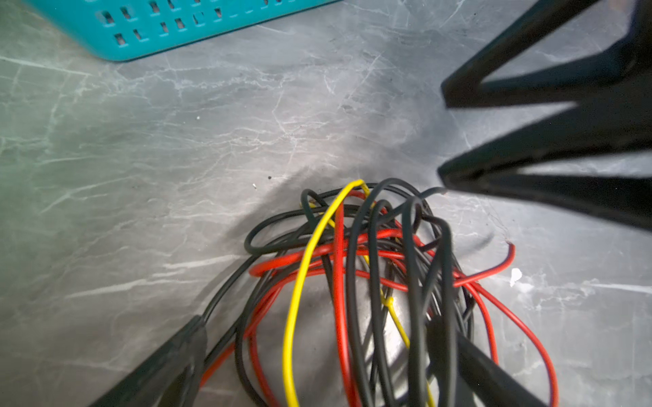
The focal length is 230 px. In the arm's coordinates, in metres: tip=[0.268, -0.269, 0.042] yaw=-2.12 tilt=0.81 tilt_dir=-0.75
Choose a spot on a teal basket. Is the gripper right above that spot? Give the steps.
Teal basket: pixel (123, 30)
Going straight down, the gripper lands at: (309, 318)
Gap right in the image: about -0.102 m
Gap up in the image: about 0.131 m
Image right, in the arm's axes = (cos(yaw), sin(yaw)) = (cos(-2.12), sin(-2.12)) = (-0.522, -0.853)
Image up, in the arm's axes = (-sin(yaw), cos(yaw)) = (0.853, -0.522)
Move = gap right * image right + gap up * image up = -0.102 * (-0.522, -0.853) + 0.131 * (0.853, -0.522) = (0.165, 0.019) m
New position = tip + move = (0.268, -0.269) + (0.165, 0.019) = (0.433, -0.250) m
Distance to move = sqrt(0.165^2 + 0.019^2) = 0.166 m
Lined up (within 0.02 m)? 0.166 >= 0.02, so no
